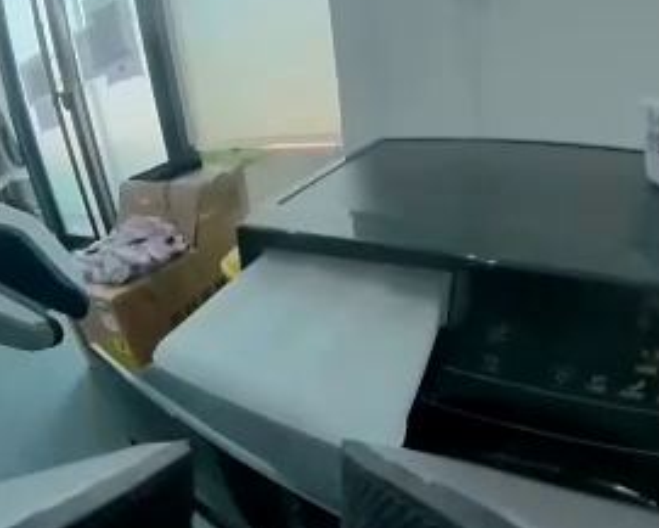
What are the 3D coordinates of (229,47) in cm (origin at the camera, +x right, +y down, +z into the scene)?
(-39.4, -91.6, 137.2)

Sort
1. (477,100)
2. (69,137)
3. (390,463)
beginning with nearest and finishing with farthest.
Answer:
(390,463), (477,100), (69,137)

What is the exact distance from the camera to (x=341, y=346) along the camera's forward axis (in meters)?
0.224

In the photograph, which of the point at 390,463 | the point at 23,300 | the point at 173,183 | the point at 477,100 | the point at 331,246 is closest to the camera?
the point at 390,463

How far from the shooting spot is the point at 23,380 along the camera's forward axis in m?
1.279

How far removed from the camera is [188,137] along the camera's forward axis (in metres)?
1.664

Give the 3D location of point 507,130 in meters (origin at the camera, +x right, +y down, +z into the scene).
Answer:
(0.467, -0.343, 0.901)

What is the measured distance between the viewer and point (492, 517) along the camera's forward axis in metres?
0.061

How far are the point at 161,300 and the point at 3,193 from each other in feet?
7.454

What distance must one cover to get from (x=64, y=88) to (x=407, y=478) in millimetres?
2544

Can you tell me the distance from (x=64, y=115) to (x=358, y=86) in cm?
195.1

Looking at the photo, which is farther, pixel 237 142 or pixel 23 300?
pixel 237 142

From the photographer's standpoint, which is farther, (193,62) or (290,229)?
(193,62)

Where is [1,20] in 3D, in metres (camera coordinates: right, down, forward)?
(-2.228, -1.762, 1.670)

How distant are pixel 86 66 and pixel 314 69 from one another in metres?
1.406

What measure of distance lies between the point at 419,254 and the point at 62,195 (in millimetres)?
2871

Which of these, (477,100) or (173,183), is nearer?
(477,100)

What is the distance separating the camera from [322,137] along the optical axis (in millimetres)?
1428

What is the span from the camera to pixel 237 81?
4.723 feet

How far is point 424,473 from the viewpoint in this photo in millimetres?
78

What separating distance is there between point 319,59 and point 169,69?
76.0cm

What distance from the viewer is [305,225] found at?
0.335 m

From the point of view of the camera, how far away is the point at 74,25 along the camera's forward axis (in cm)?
154.1
